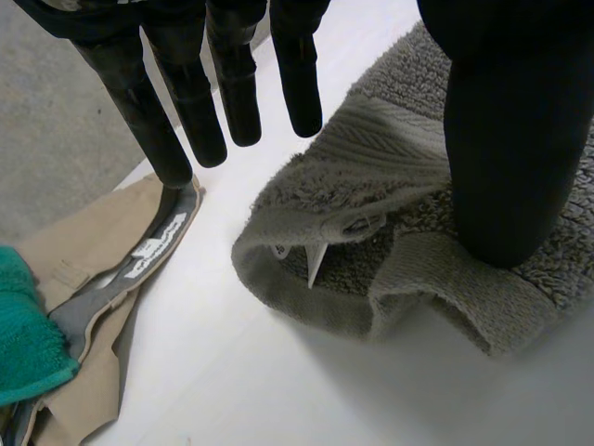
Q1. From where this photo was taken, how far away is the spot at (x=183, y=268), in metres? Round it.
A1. 0.26

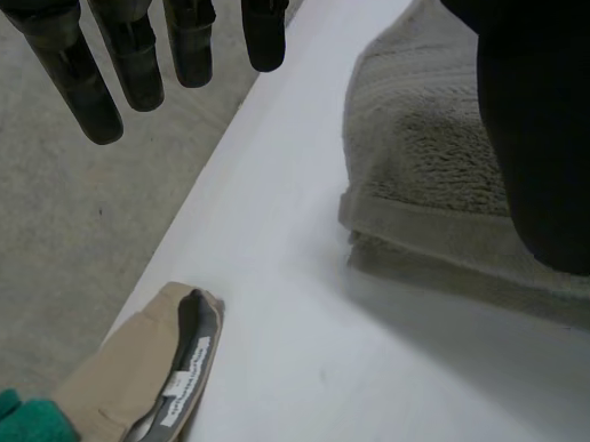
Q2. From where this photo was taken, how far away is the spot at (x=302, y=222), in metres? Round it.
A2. 0.33

